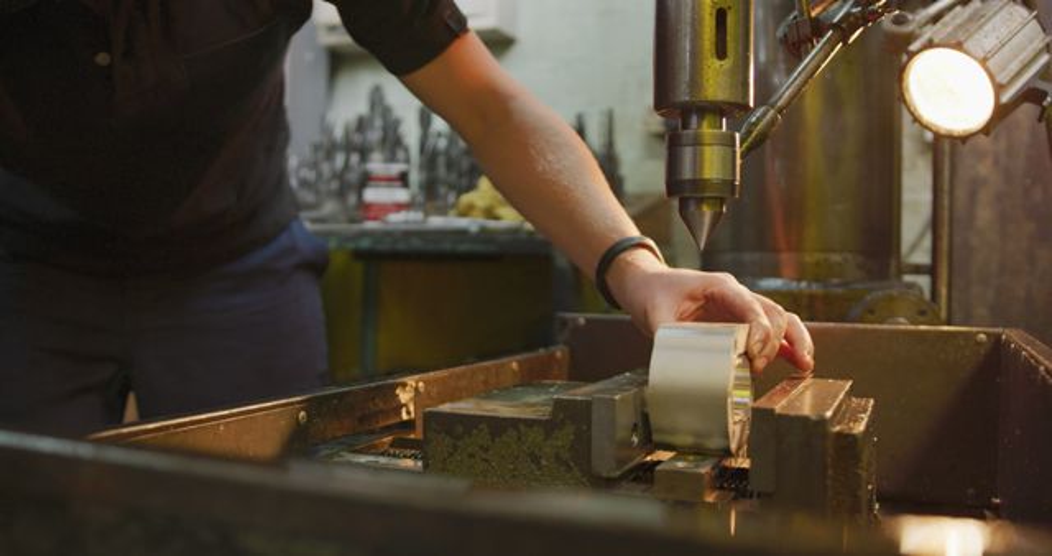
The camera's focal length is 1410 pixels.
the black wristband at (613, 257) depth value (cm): 121.2
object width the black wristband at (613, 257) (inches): 2.4
